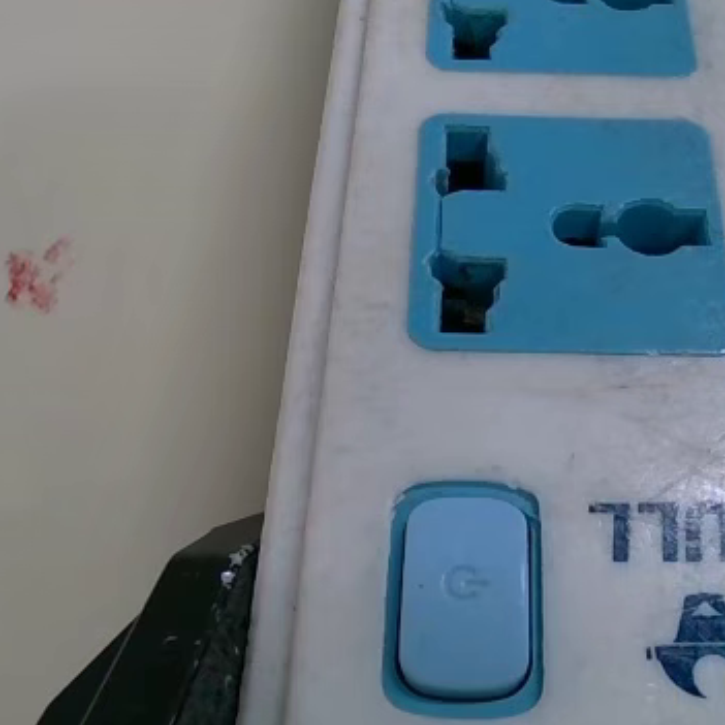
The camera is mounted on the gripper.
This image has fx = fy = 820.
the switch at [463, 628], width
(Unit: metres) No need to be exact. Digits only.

0.01

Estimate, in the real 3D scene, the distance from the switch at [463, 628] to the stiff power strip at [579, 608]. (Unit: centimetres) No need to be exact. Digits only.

1

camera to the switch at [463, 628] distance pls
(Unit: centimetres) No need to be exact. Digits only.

7

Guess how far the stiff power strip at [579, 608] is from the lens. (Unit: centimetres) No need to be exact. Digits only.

7

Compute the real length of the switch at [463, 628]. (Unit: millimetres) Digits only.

18

